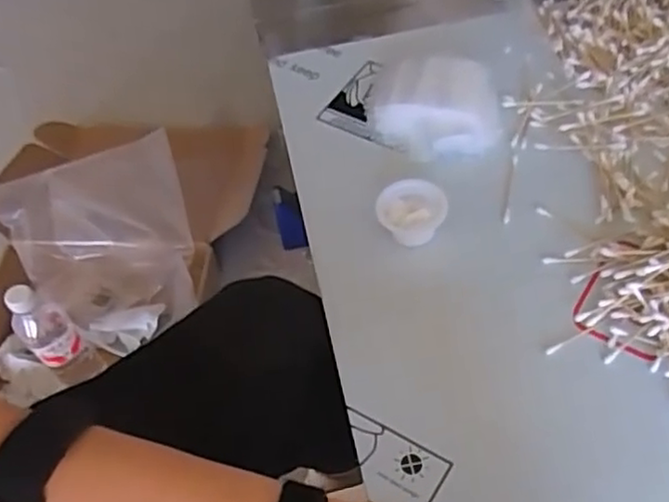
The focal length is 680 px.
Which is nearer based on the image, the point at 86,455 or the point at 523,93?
the point at 86,455

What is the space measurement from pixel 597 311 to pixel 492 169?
0.508 ft

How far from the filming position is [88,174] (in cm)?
107.6

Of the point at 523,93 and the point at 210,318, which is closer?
the point at 210,318

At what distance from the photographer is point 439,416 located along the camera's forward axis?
449 mm

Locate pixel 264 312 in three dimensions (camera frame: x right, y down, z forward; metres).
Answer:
(-0.051, 0.047, 0.502)

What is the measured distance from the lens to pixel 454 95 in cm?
57.9

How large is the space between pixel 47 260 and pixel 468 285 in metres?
0.79

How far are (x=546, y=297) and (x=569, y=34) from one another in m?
0.28

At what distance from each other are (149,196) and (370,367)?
66.9cm

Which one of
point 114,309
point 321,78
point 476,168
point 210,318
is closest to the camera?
point 210,318

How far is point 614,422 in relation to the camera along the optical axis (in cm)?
42.9

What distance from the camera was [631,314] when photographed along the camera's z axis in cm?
46.7

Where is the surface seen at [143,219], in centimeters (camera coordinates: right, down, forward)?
(-28.3, -4.2, 105.2)

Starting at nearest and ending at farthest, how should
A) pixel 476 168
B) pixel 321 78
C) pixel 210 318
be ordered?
1. pixel 210 318
2. pixel 476 168
3. pixel 321 78

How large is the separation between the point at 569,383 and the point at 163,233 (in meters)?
0.73

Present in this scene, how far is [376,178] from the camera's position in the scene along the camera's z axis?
1.831 ft

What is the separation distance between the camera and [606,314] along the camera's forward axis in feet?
1.54

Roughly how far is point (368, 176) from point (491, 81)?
15.0 centimetres

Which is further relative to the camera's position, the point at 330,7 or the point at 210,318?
the point at 330,7

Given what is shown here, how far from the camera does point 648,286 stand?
45.8 cm

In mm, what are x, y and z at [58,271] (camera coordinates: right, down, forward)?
(-421, 36, 1079)

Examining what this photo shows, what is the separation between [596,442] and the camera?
424 mm
